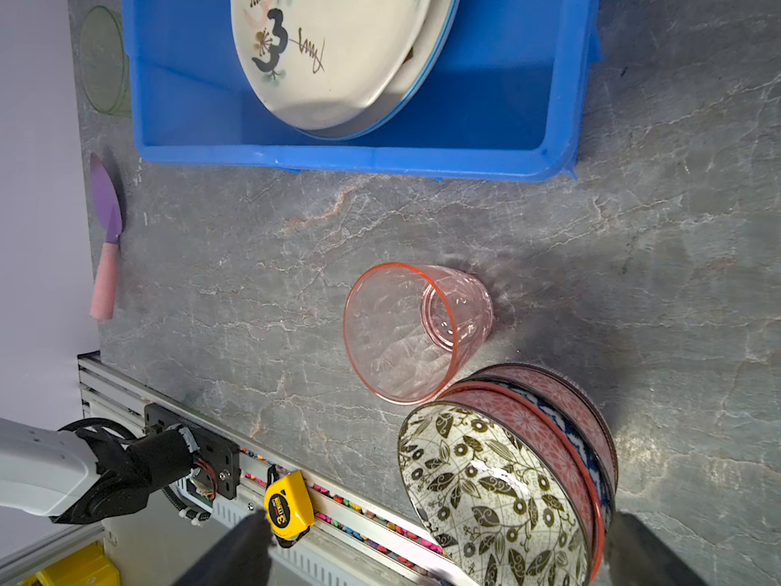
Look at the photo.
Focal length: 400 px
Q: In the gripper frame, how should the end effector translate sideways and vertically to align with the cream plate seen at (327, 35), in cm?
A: Left by 8.0 cm, up by 12.7 cm
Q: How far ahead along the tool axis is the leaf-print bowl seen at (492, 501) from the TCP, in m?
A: 0.116 m
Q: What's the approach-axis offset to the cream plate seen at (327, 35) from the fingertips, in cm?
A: 29.7 cm
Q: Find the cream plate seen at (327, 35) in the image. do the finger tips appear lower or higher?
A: Lower
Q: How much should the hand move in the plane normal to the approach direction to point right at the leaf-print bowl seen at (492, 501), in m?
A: Right by 0.038 m, down by 0.133 m
